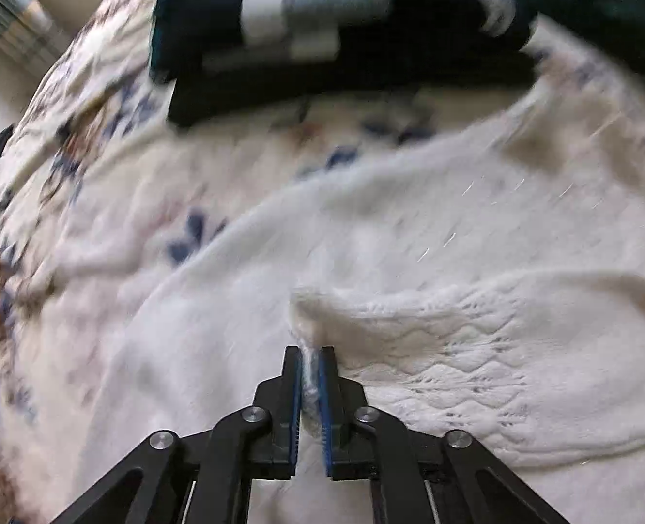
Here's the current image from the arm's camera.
Question: Report the point-to-point distance between the spot at (x=543, y=163) and the spot at (x=269, y=47). Give it in mm. A rough figure will do.
Answer: 208

Question: Please estimate how far the spot at (x=249, y=392) lies from the spot at (x=449, y=187). Give it in mm. A rough figure will do.
Answer: 138

Question: Of the spot at (x=349, y=451) and the spot at (x=298, y=117), which one is farther from the camera?
Answer: spot at (x=298, y=117)

